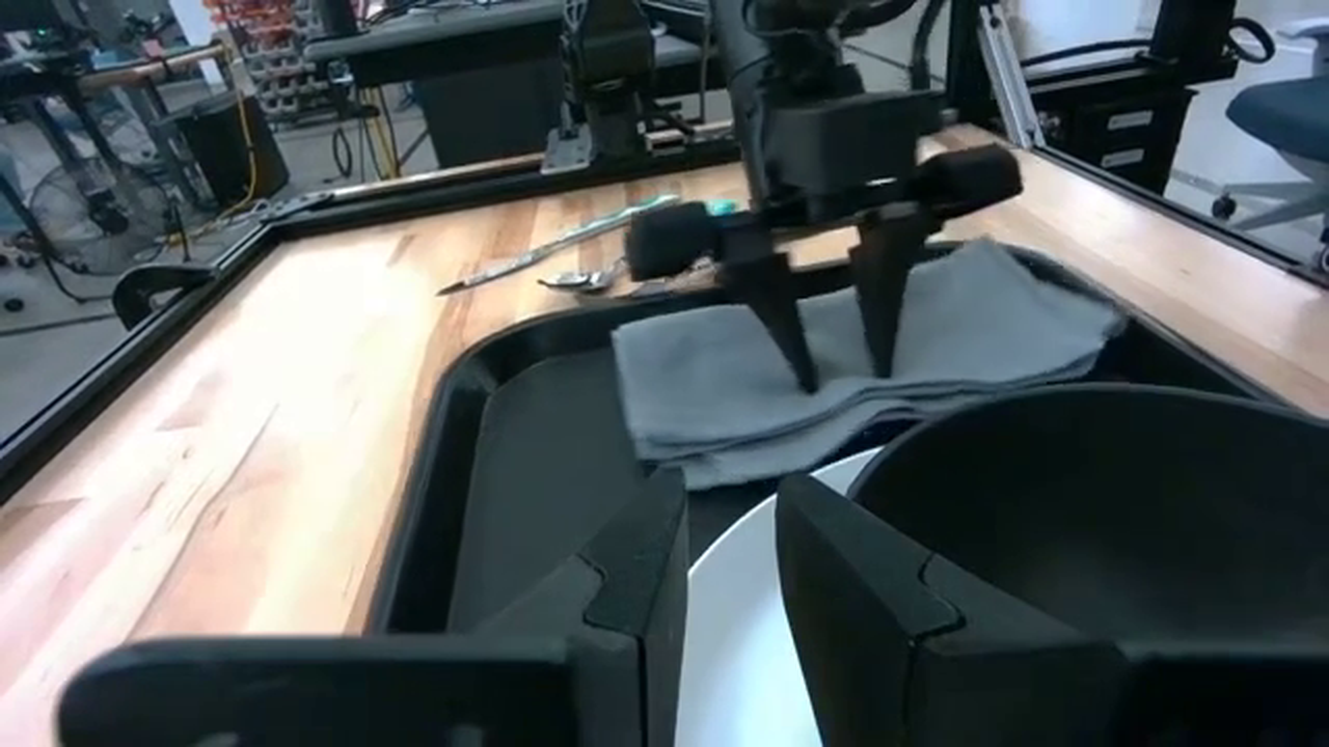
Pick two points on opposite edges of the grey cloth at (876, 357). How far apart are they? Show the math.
Actual span ~ 26.3 cm
Opposite edges: (627, 417), (1108, 303)
Span in the image = sqrt((1108 - 627)**2 + (417 - 303)**2) = 494 px
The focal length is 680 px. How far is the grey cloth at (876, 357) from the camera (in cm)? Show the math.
Depth = focal length * actual span / span in the image = 680 * 26.3 / 494 = 36.2 cm
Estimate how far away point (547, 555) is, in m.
0.28
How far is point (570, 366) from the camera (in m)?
0.41
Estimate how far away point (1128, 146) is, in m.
0.72
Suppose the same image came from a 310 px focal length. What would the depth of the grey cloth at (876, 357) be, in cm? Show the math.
Depth = focal length * actual span / span in the image = 310 * 26.3 / 494 = 16.5 cm
